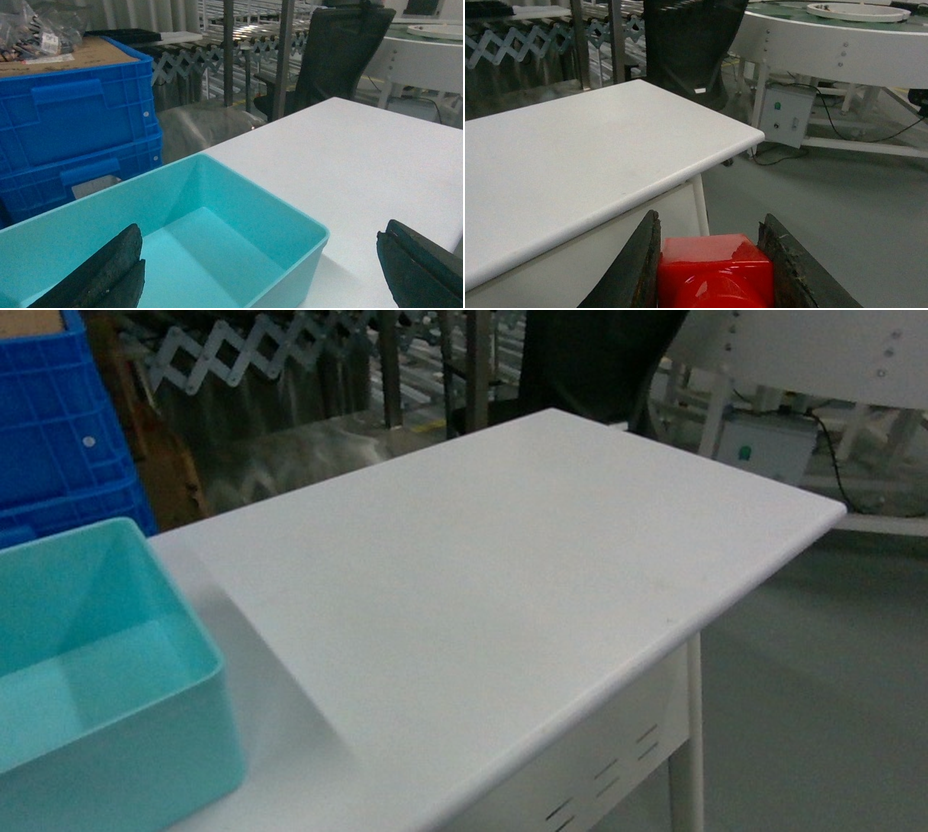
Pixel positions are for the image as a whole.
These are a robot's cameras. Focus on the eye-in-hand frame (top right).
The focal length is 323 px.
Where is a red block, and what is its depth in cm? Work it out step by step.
Location: (714, 275)
Edges: (657, 286), (773, 286)
Apparent span = 773 - 657 = 116 px
Real span ~ 3.0 cm
Depth = focal length * real span / apparent span = 323 * 3.0 / 116 = 8.4 cm
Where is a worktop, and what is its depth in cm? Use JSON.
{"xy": [559, 154], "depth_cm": 63.5}
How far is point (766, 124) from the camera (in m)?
1.885
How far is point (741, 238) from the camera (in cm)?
9.9
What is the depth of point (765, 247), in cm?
9.2
